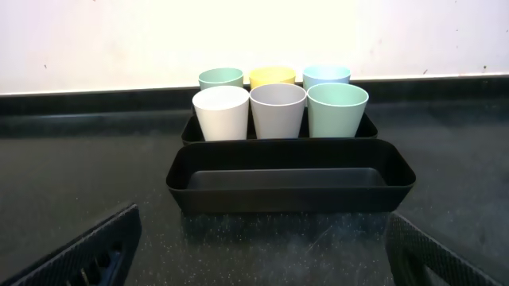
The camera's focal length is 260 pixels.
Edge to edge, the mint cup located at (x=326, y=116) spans 65 millimeters.
